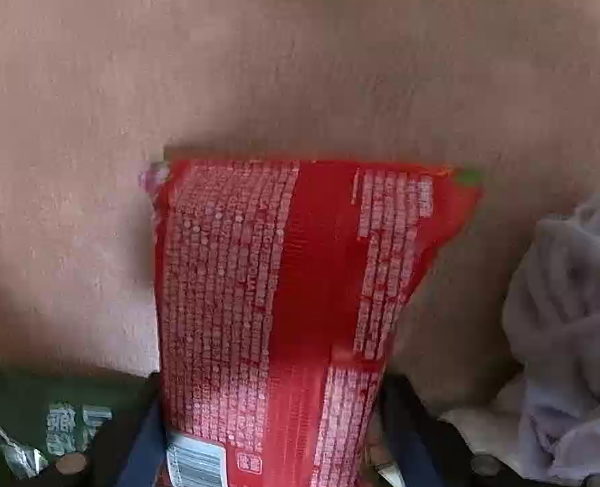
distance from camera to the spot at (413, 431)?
0.085 meters

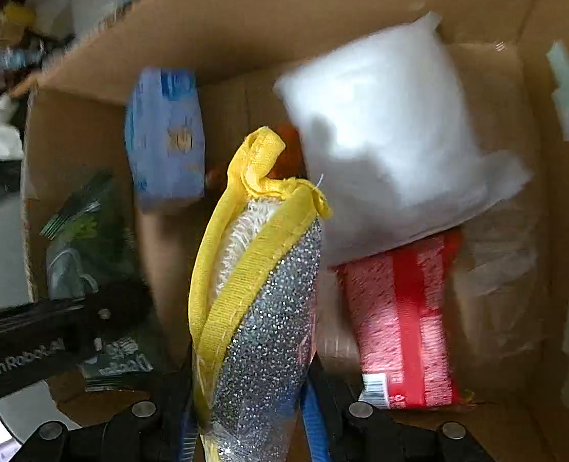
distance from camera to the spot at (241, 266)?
0.085 meters

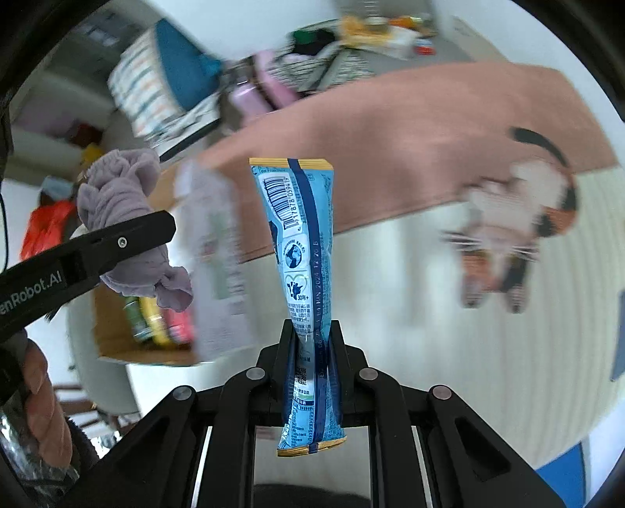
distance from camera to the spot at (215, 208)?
0.293 meters

